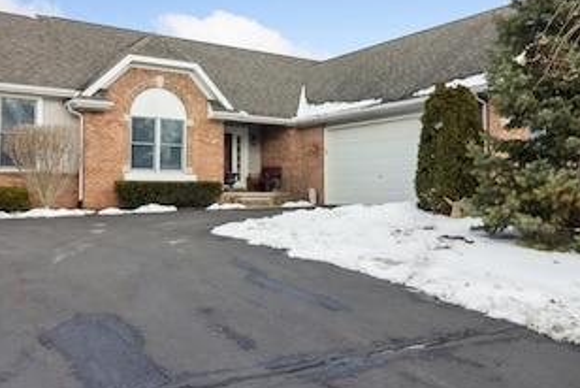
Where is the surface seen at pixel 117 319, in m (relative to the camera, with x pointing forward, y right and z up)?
(5.09, -1.58, -1.14)

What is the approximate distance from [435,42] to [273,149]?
23.2ft

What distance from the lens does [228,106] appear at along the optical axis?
1794 centimetres

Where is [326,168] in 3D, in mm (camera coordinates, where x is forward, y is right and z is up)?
(18742, 1285, 913)

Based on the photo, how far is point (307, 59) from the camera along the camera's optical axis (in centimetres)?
2467

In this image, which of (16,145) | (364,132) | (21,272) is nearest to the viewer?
(21,272)

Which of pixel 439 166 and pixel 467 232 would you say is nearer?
pixel 467 232

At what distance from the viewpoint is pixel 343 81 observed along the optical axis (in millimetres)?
20150

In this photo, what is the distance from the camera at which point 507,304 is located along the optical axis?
545cm

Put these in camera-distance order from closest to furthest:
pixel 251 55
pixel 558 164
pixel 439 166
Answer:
pixel 558 164 → pixel 439 166 → pixel 251 55

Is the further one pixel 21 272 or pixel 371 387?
pixel 21 272

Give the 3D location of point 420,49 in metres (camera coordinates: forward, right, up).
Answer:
(17.80, 4.37, 4.82)

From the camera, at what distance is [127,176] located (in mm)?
16472

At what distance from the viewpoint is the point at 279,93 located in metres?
21.0

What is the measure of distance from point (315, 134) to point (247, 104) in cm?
268

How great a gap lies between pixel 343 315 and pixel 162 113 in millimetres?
13086

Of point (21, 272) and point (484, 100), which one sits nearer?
point (21, 272)

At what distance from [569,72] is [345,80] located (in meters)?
12.6

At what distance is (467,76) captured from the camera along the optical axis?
47.3 ft

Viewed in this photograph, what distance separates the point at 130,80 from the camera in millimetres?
16407

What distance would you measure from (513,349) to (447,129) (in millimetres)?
7884

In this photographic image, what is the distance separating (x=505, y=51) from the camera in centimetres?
885

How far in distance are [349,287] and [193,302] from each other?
1.82 meters
